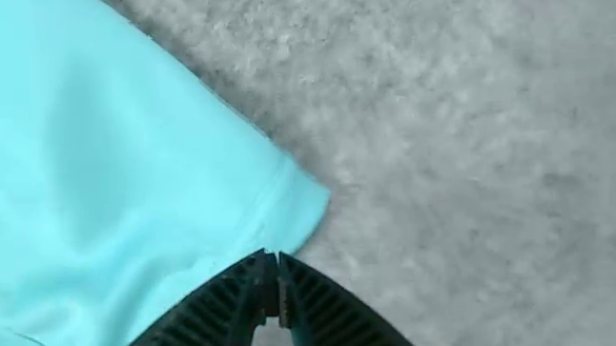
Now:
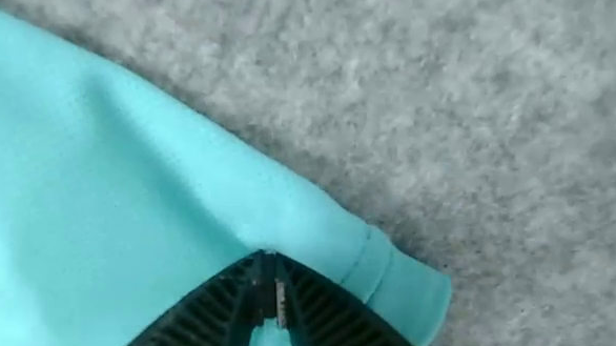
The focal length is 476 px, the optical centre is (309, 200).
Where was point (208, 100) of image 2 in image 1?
[193, 48]
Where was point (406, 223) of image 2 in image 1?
[308, 147]
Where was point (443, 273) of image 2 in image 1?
[326, 188]
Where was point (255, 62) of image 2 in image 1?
[227, 27]
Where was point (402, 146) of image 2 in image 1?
[309, 95]
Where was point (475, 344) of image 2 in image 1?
[348, 239]
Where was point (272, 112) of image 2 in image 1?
[233, 62]
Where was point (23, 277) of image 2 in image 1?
[46, 151]
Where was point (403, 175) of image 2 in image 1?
[309, 113]
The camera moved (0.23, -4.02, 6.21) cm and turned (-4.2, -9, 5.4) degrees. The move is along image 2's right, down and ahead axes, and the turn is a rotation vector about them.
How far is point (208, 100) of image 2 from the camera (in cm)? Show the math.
Match in image 1: (193, 48)
Lens distortion: small
With the camera's turn undone = (193, 48) rotated by (4.2, 9, -5.4) degrees = (253, 22)
Parallax in y = 22 - 100 = -78 px
Pixels from centre = 22 - 200 = -178 px
Depth = (focal length × move down - pixels from centre × move ahead) / parallax = (476 × (-4.02) - (-178) × 6.21) / (-78) = (-1913.52 - (-1105.38)) / (-78) = -808.14 / (-78) = 10.4 cm
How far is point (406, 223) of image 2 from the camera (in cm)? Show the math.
Match in image 1: (308, 147)
Lens distortion: small
With the camera's turn undone = (308, 147) rotated by (4.2, 9, -5.4) degrees = (377, 107)
Parallax in y = 107 - 223 = -116 px
Pixels from centre = 107 - 200 = -93 px
Depth = (focal length × move down - pixels from centre × move ahead) / parallax = (476 × (-4.02) - (-93) × 6.21) / (-116) = (-1913.52 - (-577.53)) / (-116) = -1335.99 / (-116) = 11.5 cm
